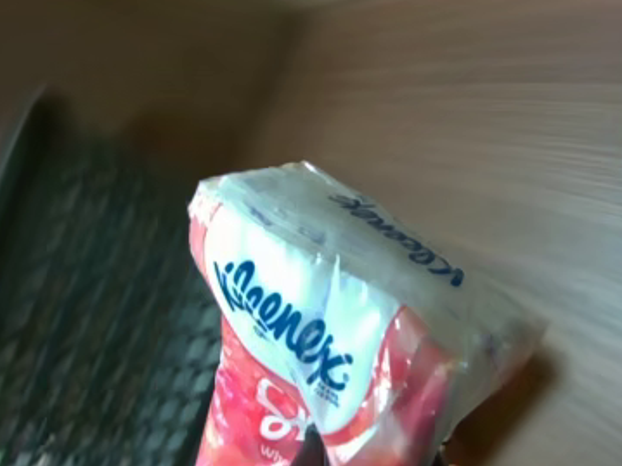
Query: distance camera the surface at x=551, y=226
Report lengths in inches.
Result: 13
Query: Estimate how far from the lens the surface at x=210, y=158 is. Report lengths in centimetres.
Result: 90
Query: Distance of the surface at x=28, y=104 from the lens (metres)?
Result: 0.48
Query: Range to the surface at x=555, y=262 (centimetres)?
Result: 32
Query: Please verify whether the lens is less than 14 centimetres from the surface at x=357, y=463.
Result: yes
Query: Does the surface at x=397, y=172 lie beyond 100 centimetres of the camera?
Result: no
